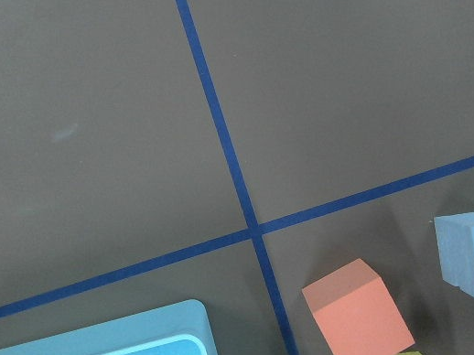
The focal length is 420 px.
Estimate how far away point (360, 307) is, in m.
0.330
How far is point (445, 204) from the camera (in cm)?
39.4
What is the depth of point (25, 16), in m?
0.393
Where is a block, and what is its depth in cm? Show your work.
Pixel: (353, 308)
Edge pixels: (323, 335), (391, 298)
Span in pixels = √((391 - 323)² + (335 - 298)²) = 77 px
True span ≈ 6.0 cm
Distance from the camera = focal length × true span / span in pixels = 420 × 6.0 / 77 = 32.7 cm
